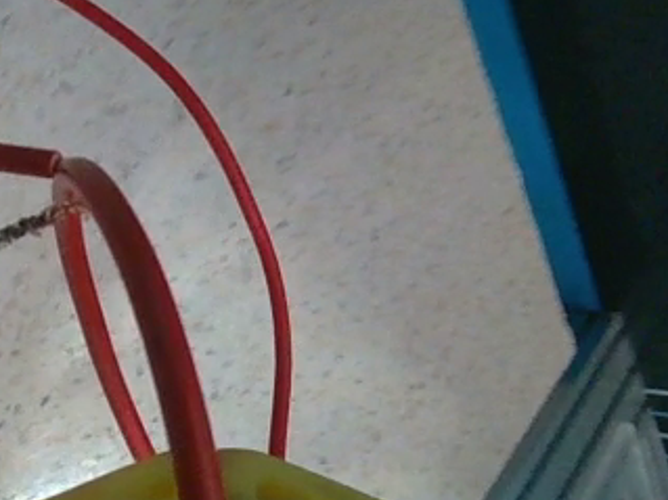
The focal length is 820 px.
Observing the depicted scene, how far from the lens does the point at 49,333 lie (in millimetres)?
245

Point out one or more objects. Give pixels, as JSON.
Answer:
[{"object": "red cable", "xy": [166, 325]}]

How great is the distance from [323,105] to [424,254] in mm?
94

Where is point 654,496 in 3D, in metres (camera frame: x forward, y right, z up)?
(0.584, 0.207, -0.161)

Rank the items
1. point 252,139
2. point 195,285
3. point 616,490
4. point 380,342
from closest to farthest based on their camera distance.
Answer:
point 195,285 → point 252,139 → point 380,342 → point 616,490

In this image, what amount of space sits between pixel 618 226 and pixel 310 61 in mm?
264

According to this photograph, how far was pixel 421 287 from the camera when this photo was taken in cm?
39.6

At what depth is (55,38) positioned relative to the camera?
0.811 ft

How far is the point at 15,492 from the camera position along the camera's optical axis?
23.6 centimetres

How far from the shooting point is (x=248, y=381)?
0.310 metres

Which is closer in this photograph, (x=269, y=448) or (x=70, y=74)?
(x=70, y=74)

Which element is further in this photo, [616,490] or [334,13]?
[616,490]

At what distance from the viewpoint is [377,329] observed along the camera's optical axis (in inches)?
14.59

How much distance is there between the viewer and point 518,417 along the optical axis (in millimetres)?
462

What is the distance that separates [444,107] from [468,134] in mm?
23

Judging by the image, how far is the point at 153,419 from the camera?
276 mm

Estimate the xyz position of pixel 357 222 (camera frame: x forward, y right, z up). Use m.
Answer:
(0.361, 0.009, 0.012)

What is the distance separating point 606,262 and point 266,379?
0.299 meters
